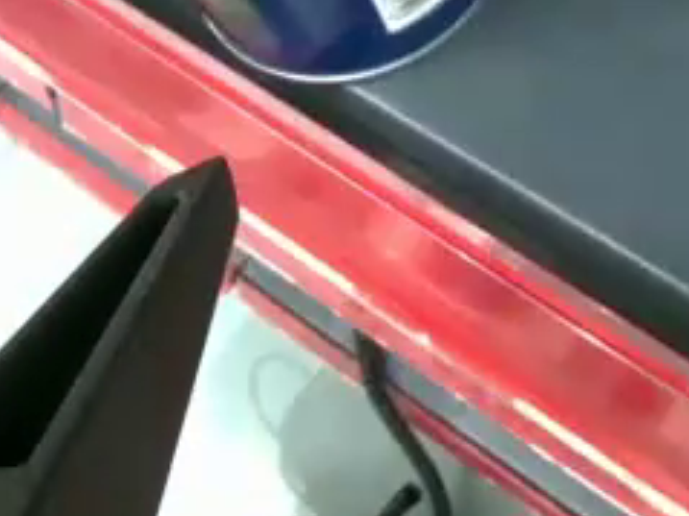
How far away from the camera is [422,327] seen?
183 millimetres

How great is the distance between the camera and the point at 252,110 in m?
0.206

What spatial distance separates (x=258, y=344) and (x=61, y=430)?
3.525 feet

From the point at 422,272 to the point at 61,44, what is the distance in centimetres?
10.1

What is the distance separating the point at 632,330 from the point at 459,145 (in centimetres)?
5.2

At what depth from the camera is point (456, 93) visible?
0.193 meters

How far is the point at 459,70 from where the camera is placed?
0.194m

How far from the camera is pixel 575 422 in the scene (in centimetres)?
16.9

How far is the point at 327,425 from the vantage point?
1.103 m

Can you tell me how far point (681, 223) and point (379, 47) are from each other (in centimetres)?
6.9

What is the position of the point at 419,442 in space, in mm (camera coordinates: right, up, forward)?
(85, -204, 1056)

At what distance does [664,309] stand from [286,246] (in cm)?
7.7

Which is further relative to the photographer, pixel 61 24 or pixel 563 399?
pixel 61 24

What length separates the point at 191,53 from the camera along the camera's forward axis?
0.210 m

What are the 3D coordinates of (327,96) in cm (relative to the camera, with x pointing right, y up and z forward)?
(-0.3, 3.5, 20.6)

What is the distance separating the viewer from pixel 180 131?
21.0cm

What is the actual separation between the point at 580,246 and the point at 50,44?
0.129 meters

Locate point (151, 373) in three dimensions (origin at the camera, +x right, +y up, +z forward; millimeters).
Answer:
(-19, -12, 102)

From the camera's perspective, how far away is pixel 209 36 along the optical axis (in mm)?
216
